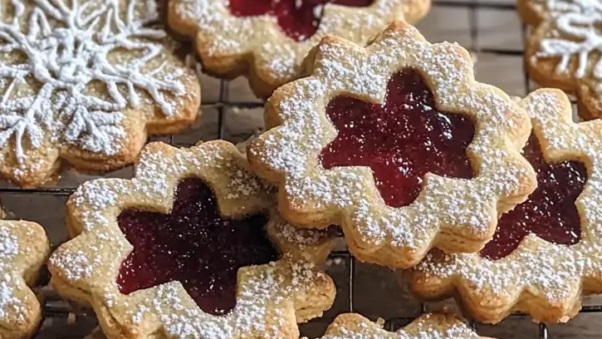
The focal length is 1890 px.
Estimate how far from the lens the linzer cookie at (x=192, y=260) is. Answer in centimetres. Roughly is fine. The linzer cookie at (x=192, y=260) sits about 44 cm away.
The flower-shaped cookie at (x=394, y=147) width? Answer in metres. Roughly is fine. Maybe 0.06 m.
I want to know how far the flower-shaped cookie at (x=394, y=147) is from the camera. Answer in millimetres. The camera is 439 mm from the flower-shaped cookie at (x=394, y=147).
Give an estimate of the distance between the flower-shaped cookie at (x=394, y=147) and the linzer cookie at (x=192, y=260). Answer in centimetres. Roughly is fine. My estimate is 5 cm.
